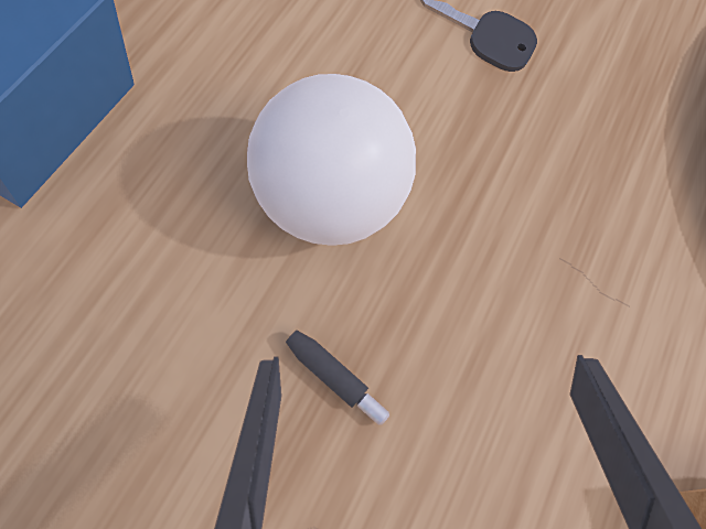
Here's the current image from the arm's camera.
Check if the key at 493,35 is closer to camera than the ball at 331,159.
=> No
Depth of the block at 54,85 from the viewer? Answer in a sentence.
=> It's roughly 20.4 centimetres from the lens.
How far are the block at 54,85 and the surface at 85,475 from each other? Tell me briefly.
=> Around 12.2 centimetres, point to point.
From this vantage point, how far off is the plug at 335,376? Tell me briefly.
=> Somewhere near 21.3 centimetres.
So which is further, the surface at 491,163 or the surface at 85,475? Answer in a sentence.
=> I think the surface at 491,163.
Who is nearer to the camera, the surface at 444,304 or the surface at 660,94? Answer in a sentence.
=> The surface at 444,304 is in front.
